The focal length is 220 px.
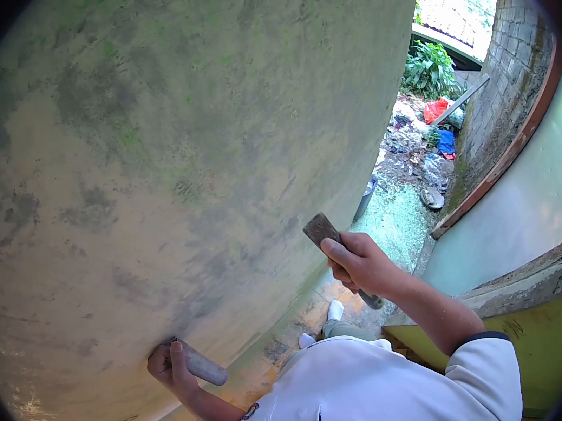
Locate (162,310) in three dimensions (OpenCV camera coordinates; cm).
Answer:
(-13.4, 11.2, 19.8)

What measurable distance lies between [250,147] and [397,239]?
1713 mm

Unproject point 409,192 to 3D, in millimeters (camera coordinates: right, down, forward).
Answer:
(1203, -178, 1756)

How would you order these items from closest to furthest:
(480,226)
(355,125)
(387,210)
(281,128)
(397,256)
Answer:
(281,128) < (355,125) < (480,226) < (397,256) < (387,210)

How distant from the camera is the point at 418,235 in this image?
153.7 cm

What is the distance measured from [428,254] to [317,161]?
1.66 meters

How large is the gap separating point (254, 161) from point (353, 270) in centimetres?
18.2

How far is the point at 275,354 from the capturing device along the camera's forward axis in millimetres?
1187

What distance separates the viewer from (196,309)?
262mm

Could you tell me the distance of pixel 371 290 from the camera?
0.807 ft

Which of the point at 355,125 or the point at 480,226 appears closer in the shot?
the point at 355,125

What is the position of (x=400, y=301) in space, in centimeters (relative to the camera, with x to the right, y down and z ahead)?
(16.5, 12.3, 24.5)

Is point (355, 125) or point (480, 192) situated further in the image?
point (480, 192)

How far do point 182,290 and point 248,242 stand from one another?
10.0 centimetres

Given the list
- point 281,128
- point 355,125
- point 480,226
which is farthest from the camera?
point 480,226

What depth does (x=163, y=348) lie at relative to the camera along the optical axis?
228 mm

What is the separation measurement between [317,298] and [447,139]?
224.5 centimetres

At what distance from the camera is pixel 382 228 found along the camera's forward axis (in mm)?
1604

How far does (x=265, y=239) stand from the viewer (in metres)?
0.30

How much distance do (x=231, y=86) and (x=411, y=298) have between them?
0.30 m

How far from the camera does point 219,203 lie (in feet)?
0.58

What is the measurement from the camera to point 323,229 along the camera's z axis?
0.29 m
